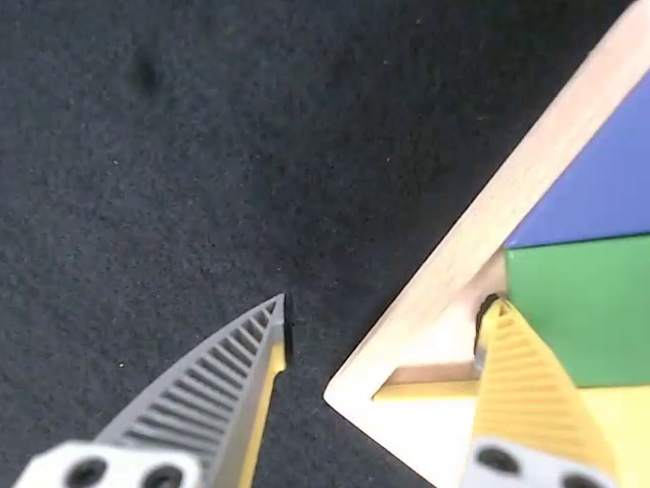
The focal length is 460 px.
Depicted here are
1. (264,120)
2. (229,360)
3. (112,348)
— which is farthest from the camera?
(112,348)

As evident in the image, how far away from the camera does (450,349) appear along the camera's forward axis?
5.11 inches

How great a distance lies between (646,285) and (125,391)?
0.15 m

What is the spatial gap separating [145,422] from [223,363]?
0.02 metres

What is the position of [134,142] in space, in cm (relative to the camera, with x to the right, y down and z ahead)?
(-5.5, -2.9, 13.4)

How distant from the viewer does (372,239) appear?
130 mm

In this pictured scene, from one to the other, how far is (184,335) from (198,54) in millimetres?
81

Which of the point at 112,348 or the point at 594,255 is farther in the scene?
the point at 112,348

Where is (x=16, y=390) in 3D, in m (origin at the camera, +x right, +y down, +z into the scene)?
(-0.107, 0.051, 0.160)

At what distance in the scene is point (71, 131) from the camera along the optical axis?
0.14m

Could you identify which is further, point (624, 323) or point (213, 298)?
point (213, 298)

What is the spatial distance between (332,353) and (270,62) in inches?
3.29

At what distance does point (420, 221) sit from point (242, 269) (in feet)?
0.17

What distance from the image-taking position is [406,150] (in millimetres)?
123

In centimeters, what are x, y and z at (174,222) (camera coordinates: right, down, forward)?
(-4.5, -0.6, 13.7)

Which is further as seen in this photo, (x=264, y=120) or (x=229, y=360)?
(x=264, y=120)

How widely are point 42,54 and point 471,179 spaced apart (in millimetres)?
126

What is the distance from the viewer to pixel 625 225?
0.11m

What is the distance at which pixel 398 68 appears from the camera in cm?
11.9

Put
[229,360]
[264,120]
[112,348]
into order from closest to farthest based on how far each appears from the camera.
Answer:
1. [229,360]
2. [264,120]
3. [112,348]

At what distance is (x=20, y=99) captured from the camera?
137 millimetres

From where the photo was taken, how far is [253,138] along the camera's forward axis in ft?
0.42

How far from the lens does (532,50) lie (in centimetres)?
11.2
